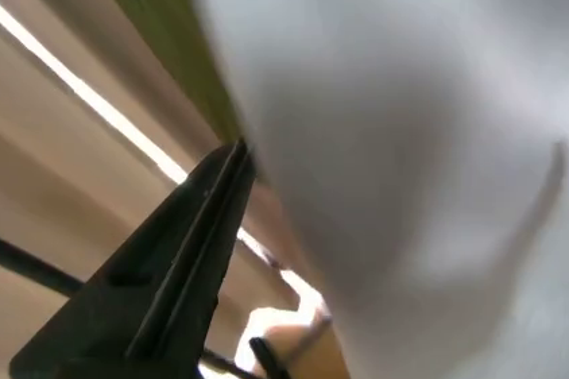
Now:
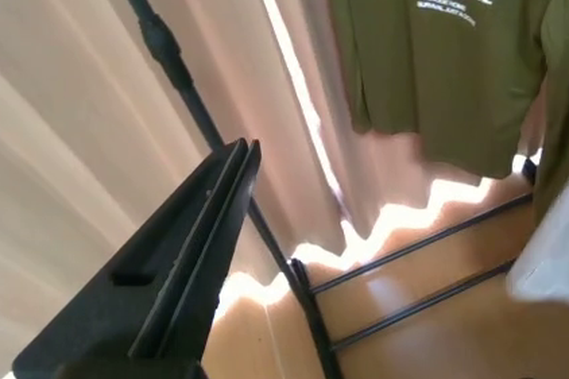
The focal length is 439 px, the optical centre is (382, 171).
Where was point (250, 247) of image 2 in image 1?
hidden
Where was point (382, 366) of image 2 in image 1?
out of view
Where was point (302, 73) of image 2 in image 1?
[161, 149]
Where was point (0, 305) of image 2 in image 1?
out of view
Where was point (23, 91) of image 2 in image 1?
out of view
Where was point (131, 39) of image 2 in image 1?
out of view
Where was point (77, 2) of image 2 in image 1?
out of view
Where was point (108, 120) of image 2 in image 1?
out of view
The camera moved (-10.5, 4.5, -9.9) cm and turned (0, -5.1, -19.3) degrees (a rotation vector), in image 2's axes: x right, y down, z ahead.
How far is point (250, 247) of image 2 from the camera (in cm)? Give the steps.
In image 1: hidden, so can't triangulate
Depth by eye ≈ 103.2 cm
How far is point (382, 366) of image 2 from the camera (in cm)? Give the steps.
In image 1: out of view, so can't triangulate
Depth by eye ≈ 103.4 cm
